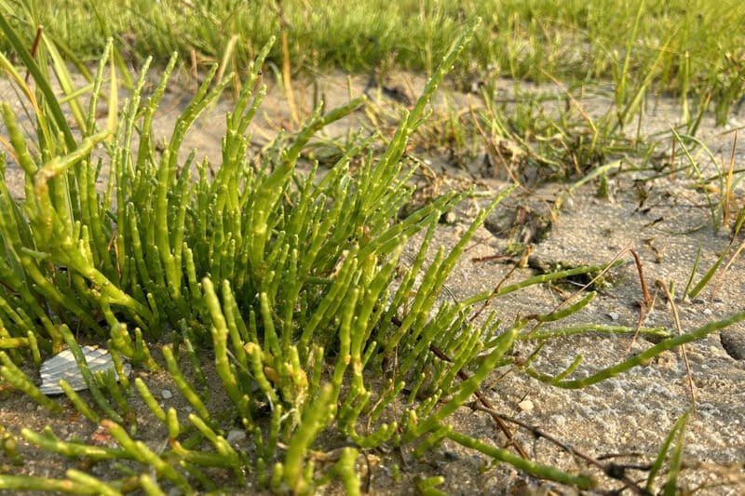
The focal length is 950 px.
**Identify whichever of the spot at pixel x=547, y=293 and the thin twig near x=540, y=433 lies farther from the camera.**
the spot at pixel x=547, y=293

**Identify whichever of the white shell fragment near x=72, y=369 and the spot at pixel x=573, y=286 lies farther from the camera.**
the spot at pixel x=573, y=286

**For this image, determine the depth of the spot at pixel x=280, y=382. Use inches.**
about 13.3 inches

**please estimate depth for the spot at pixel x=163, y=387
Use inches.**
about 14.9 inches

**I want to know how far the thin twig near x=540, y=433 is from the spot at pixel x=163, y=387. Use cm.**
about 15.0 centimetres

